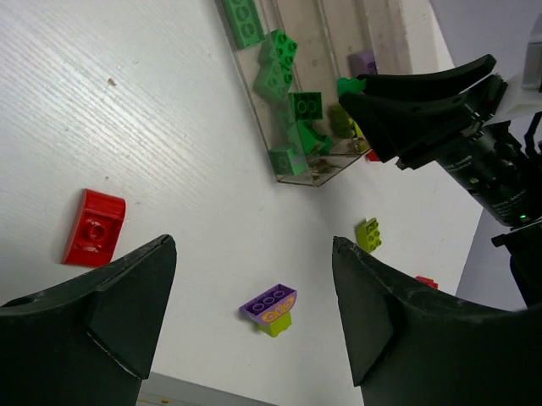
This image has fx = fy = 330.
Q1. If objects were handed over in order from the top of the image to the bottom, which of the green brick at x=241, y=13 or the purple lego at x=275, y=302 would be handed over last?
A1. the purple lego

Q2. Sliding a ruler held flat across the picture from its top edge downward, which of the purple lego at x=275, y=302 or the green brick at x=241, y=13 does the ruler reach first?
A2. the green brick

